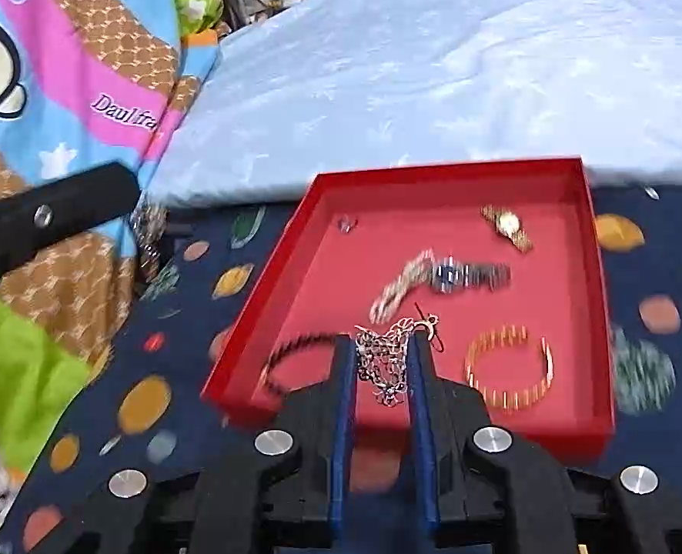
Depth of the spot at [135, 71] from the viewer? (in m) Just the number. 0.656
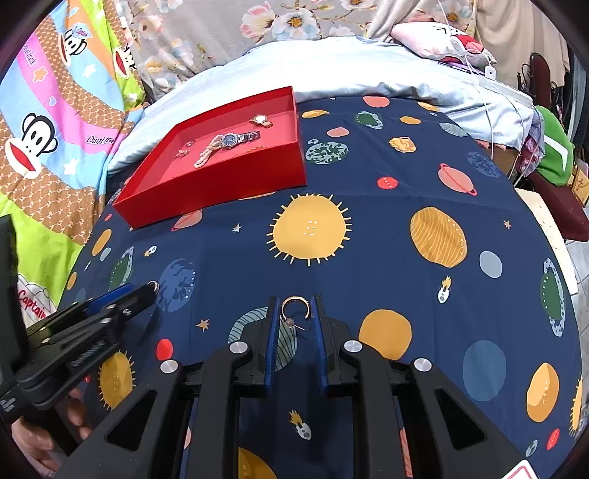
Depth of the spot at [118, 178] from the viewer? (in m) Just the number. 0.442
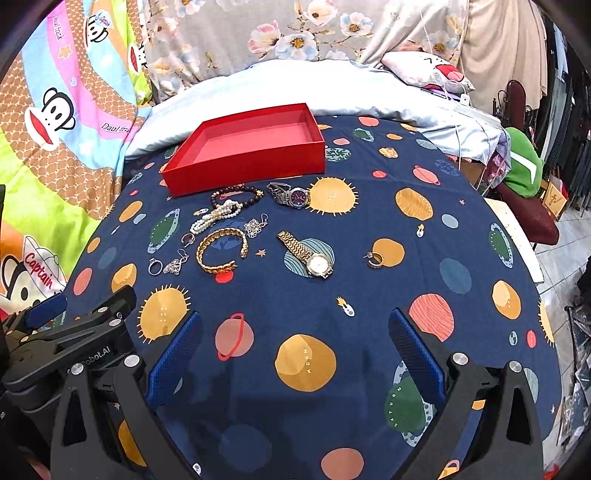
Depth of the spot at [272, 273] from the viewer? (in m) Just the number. 0.218
